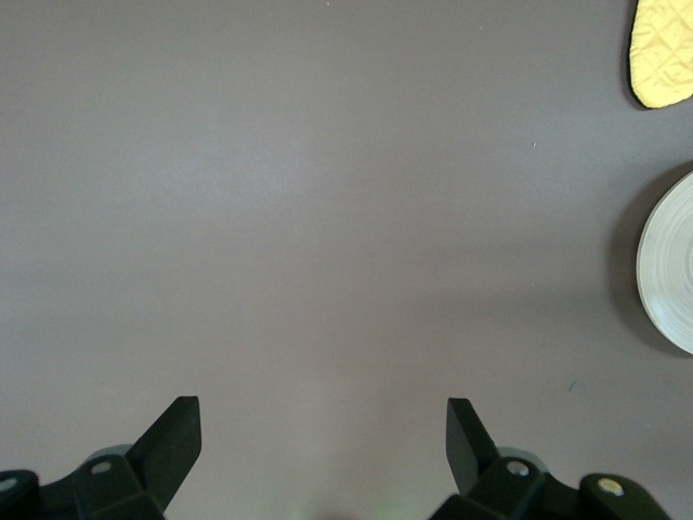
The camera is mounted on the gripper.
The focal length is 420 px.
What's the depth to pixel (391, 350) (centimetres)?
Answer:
66.0 cm
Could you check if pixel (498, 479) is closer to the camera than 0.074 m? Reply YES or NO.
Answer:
NO
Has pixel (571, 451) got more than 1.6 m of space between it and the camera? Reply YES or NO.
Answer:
NO
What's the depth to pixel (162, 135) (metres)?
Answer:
0.627 m
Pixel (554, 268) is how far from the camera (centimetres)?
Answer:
63.0 cm
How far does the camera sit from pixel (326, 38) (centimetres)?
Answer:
59.6 cm
